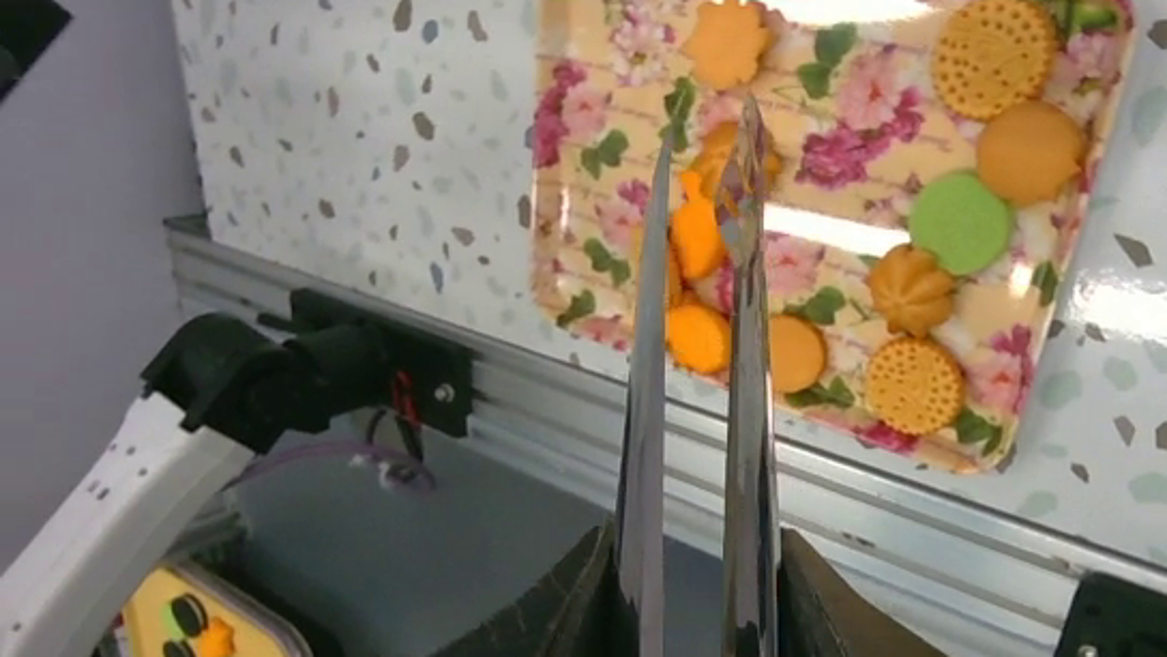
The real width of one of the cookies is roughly 1.7 inches.
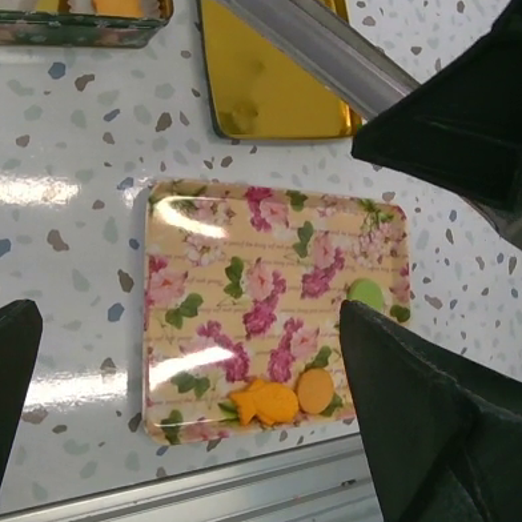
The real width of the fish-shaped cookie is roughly 1.5 inches.
